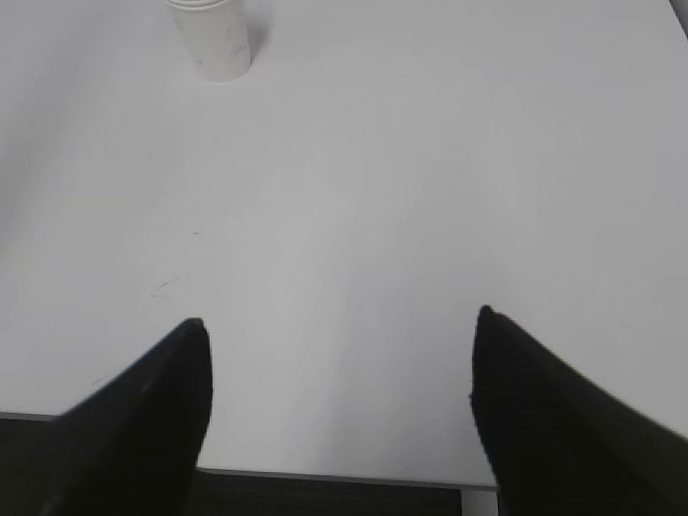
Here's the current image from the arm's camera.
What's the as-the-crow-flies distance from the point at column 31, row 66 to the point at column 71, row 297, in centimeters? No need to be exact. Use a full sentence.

The estimated distance from the point at column 71, row 297 to the point at column 31, row 66 is 28 centimeters.

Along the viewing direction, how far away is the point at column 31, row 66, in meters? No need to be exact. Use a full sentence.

Looking through the camera, the point at column 31, row 66 is about 0.53 meters away.

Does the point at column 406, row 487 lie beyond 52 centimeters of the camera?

no

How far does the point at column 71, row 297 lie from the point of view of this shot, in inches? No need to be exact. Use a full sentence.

The depth of the point at column 71, row 297 is 15 inches.

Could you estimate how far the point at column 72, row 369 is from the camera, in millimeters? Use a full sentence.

The distance from the camera to the point at column 72, row 369 is 349 millimeters.

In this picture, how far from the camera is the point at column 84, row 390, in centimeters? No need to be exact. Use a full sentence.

The distance from the camera to the point at column 84, row 390 is 34 centimeters.

